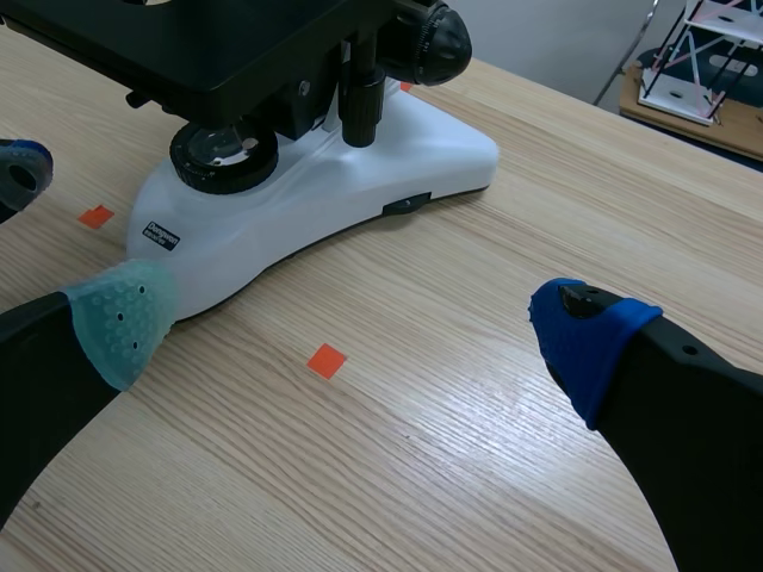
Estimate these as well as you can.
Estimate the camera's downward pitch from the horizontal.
Roughly 57°.

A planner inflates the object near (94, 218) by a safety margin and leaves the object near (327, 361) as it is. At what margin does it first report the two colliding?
Roughly 19.7 cm.

